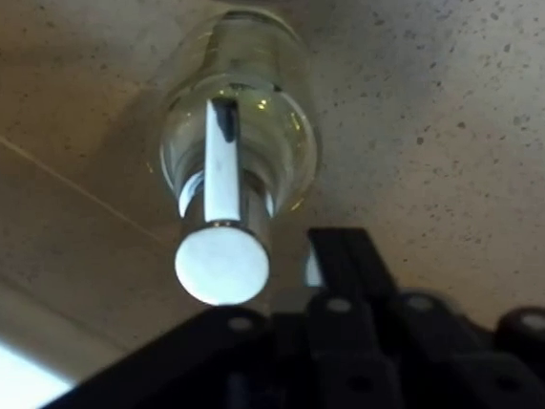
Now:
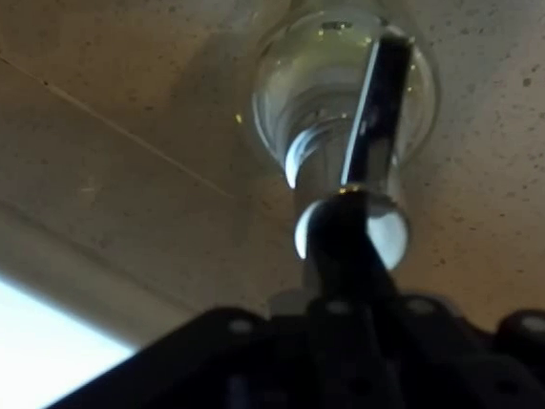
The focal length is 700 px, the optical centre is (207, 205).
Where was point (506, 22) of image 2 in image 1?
[399, 87]
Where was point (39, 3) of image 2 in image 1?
out of view
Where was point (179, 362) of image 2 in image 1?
on the gripper
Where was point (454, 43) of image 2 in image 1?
[356, 104]
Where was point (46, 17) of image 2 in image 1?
out of view
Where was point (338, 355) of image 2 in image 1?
on the gripper
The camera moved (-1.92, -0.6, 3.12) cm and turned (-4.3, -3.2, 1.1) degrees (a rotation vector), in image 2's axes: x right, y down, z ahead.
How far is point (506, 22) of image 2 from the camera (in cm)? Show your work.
In image 1: (399, 87)
Lens distortion: small
Corrected for the turn = (399, 87) rotated by (4.3, 3.2, -1.1) degrees = (442, 25)
Parallax in x = 442 - 506 = -64 px
Pixels from centre = 442 - 207 = 235 px
Depth = (focal length * move right - pixels from centre * move ahead) / parallax = (700 * (-1.92) - 235 * 3.12) / (-64) = (-1344 - 733.2) / (-64) = -2077.2 / (-64) = 32.5 cm
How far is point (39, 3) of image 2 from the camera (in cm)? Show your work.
In image 1: out of view, so can't triangulate
Estimated depth ≈ 34.8 cm
